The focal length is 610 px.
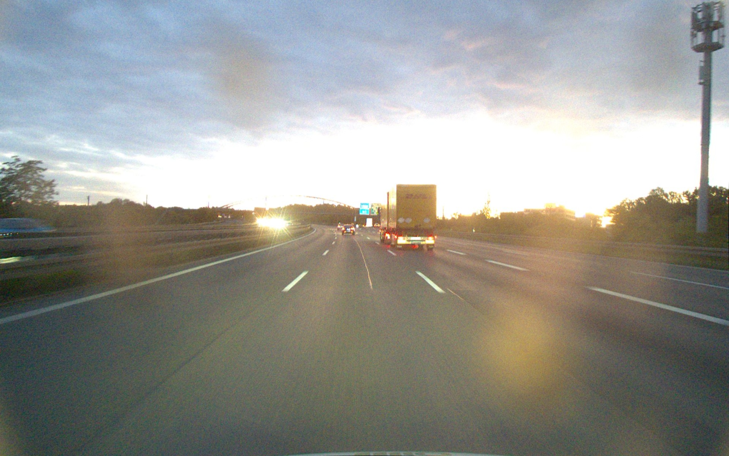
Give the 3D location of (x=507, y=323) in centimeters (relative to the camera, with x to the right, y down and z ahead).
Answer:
(216, 148, 961)

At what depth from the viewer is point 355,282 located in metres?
16.6

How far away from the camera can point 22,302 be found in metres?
11.7

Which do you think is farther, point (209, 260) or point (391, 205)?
point (391, 205)

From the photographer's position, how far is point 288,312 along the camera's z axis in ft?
35.7

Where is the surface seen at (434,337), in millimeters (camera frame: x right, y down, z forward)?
(888, 1485, 8470)

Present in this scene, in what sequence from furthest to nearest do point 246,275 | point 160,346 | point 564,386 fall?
point 246,275, point 160,346, point 564,386

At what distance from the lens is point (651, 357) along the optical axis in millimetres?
7116

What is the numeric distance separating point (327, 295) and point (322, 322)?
3.64 m

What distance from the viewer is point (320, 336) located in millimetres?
8453

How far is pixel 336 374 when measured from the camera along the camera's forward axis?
6.24 metres

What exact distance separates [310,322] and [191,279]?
881 cm

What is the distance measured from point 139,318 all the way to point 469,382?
6.33 meters

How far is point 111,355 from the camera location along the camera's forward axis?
7.24 m

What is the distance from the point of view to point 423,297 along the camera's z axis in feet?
43.0

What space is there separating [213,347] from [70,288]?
26.0 ft

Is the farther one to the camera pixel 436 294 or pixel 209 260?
pixel 209 260

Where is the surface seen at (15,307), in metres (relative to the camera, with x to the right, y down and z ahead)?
(-6.64, 1.49, 11.47)

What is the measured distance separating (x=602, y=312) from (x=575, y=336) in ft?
8.28

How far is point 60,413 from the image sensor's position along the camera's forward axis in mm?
4997

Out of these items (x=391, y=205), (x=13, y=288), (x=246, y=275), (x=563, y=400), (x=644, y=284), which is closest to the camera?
(x=563, y=400)

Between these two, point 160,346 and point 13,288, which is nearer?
point 160,346

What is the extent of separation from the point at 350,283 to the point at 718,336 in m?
9.36
